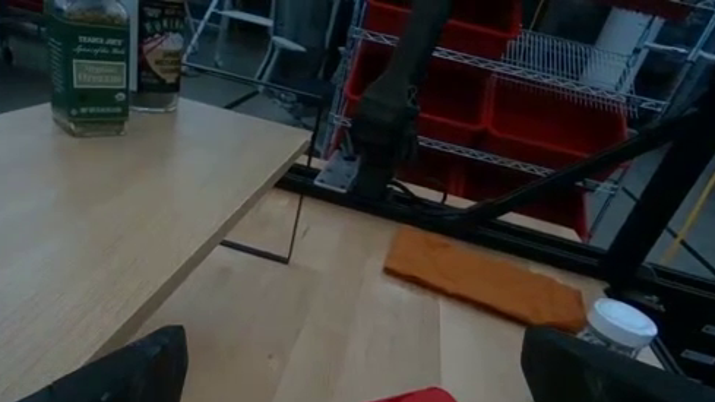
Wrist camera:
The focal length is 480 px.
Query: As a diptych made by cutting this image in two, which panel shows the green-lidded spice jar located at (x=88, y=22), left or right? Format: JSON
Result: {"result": "left"}
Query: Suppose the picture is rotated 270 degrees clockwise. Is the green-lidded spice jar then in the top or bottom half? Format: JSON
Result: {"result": "bottom"}
